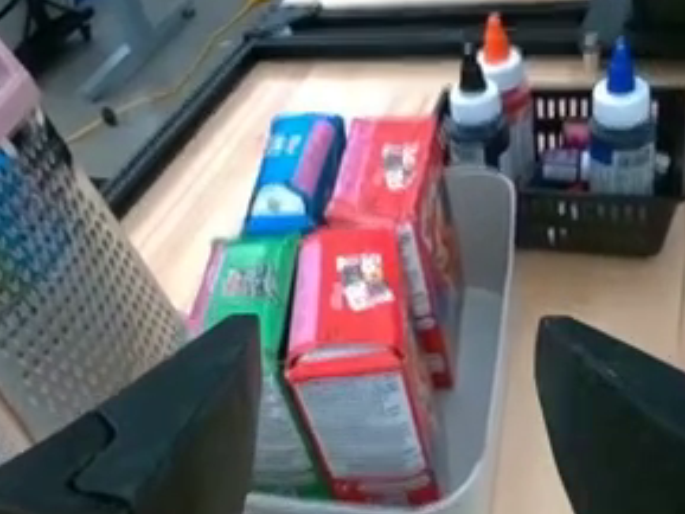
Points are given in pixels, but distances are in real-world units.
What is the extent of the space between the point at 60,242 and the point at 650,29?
45.9 cm

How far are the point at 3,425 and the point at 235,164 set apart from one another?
30.5 centimetres

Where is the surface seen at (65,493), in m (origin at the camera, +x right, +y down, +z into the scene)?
(-0.022, 0.019, 0.061)

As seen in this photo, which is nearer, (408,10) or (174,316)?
(174,316)

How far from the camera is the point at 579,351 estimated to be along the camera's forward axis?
3.63 inches

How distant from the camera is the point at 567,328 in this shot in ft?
0.325

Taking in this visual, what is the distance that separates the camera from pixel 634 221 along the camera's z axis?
41.2 centimetres

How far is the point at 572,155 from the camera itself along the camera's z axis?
0.457 m

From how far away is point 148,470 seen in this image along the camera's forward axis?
0.065m

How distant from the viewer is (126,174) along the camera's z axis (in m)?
0.592

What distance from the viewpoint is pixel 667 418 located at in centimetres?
7.4

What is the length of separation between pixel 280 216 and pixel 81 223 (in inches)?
4.47

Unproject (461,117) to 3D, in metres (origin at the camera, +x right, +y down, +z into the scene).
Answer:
(0.065, -0.077, 0.422)

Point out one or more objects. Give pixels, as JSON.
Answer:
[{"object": "black mesh tray", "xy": [605, 211]}]

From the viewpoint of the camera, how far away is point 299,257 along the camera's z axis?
0.304m

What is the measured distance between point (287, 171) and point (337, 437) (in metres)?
0.115

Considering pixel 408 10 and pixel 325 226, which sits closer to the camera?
pixel 325 226

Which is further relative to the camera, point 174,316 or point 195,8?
point 195,8
